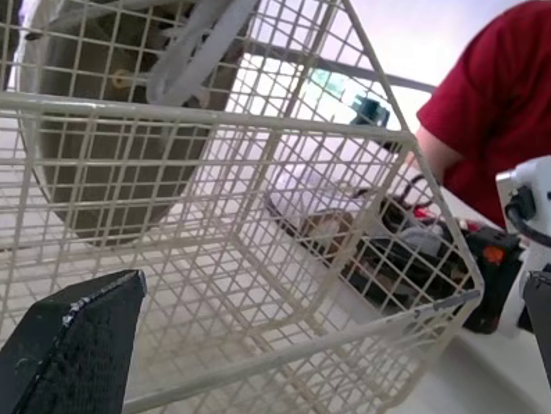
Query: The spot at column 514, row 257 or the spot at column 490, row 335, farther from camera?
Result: spot at column 490, row 335
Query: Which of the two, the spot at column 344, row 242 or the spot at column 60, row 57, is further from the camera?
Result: spot at column 344, row 242
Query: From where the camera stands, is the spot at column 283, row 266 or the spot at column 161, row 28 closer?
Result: spot at column 161, row 28
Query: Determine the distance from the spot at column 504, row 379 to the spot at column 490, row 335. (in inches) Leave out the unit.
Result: 2.4
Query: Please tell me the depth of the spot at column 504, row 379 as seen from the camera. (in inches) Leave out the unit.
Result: 15.6
